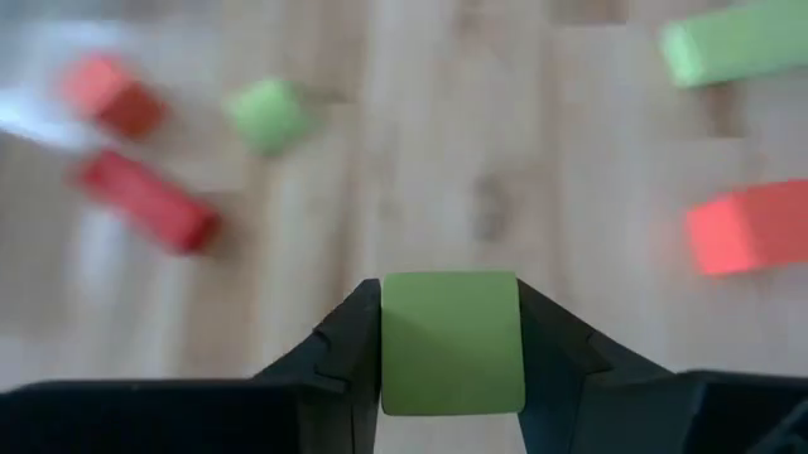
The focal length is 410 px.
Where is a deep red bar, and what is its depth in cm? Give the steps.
Pixel: (145, 203)
Endpoints: (134, 225), (163, 177)
Span in pixels = √((163 − 134)² + (225 − 177)²) = 56 px
Actual span ≈ 2.7 cm
Distance = focal length × actual span ÷ span in pixels = 410 × 2.7 ÷ 56 = 19.8 cm
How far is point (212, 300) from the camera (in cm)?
19.6
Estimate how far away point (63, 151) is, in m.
0.229
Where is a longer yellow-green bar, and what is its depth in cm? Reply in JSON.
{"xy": [739, 40], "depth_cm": 18.1}
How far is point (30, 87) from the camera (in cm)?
24.3
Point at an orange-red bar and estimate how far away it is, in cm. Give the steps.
Pixel: (750, 228)
Endpoints: (744, 189), (757, 268)
Span in pixels = √((757 − 744)² + (268 − 189)²) = 80 px
Actual span ≈ 2.9 cm
Distance = focal length × actual span ÷ span in pixels = 410 × 2.9 ÷ 80 = 14.9 cm
